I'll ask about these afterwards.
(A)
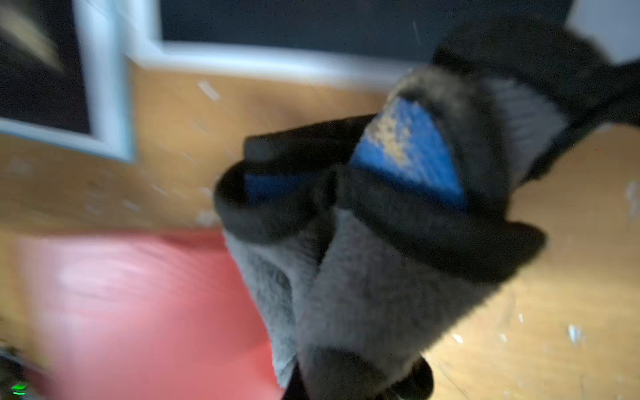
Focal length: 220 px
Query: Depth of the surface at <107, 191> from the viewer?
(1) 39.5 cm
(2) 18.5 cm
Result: 2
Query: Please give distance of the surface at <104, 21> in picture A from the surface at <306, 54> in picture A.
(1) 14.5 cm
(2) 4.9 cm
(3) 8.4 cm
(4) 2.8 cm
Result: 1
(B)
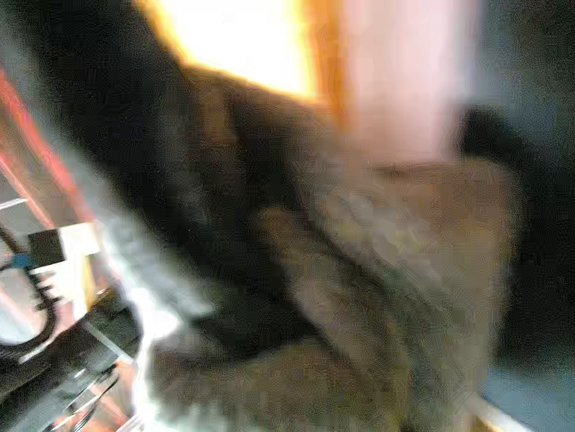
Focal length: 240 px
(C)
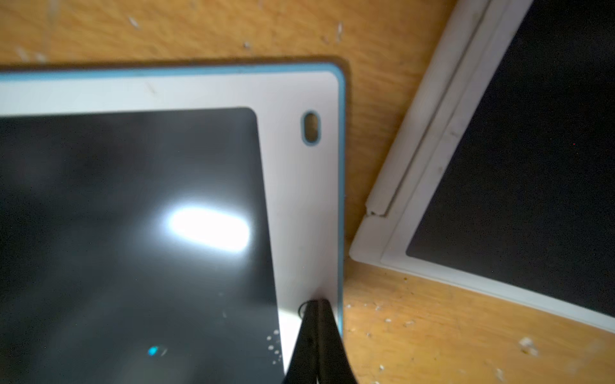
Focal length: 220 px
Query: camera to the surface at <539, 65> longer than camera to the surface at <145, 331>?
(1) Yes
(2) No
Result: 2
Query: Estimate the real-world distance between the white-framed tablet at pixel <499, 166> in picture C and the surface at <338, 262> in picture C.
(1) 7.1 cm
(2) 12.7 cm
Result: 1
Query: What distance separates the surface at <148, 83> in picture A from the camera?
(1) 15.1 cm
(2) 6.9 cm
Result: 1
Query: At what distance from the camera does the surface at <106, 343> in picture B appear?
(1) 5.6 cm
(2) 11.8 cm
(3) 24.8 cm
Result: 3
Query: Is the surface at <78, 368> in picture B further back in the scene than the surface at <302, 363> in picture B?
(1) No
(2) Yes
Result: 2
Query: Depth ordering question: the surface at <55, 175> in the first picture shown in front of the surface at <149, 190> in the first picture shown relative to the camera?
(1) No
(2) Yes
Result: 1
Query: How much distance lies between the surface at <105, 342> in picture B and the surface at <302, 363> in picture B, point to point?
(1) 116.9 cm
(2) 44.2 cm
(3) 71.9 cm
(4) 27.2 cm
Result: 4
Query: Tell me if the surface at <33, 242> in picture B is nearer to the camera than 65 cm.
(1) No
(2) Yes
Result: 2
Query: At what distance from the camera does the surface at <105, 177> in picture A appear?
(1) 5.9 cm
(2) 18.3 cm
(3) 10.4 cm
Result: 2
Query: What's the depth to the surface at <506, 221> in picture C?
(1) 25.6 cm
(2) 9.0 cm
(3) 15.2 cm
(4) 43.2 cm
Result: 2
